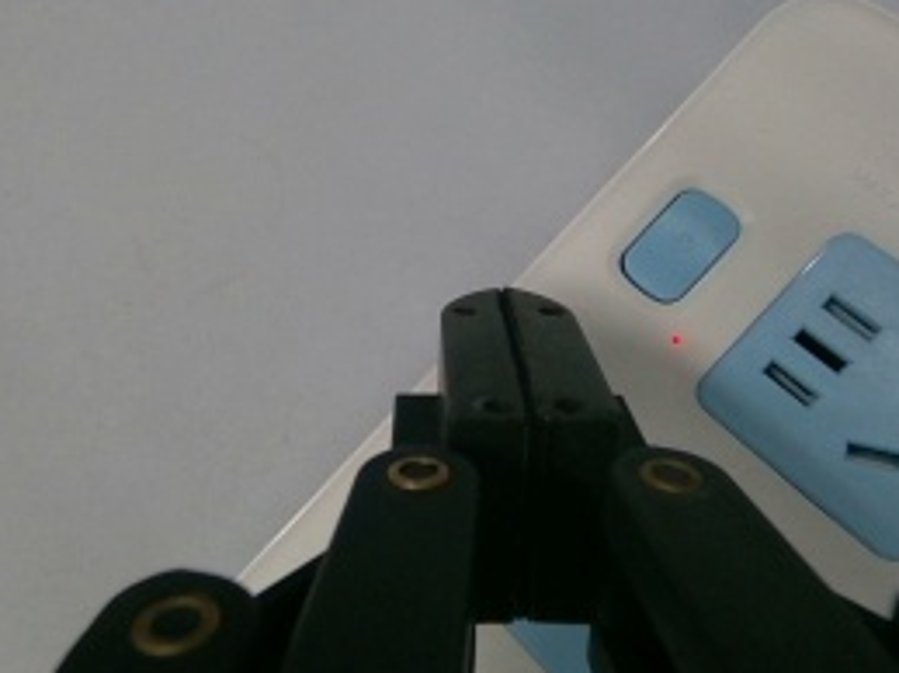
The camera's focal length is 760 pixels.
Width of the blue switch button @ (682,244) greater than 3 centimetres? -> no
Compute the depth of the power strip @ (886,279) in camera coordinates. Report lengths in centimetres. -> Its depth is about 10.5 centimetres.
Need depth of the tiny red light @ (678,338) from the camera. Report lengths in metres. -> Close to 0.111 metres.
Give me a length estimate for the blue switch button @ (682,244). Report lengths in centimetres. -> 1.8 centimetres or so.
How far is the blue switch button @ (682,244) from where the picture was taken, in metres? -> Around 0.114 metres.
